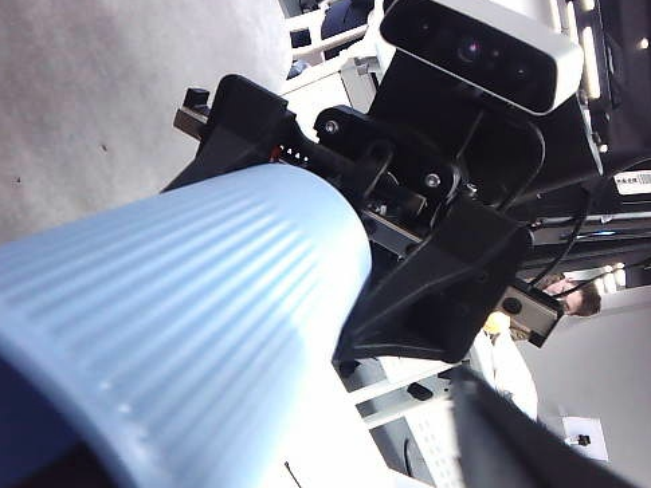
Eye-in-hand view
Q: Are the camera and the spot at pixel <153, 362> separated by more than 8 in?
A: No
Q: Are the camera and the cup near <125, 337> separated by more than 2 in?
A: Yes
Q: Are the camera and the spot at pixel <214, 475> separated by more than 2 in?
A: Yes
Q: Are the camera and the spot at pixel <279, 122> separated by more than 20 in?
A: No
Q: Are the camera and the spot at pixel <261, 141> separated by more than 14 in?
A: No
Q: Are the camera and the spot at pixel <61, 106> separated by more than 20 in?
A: No
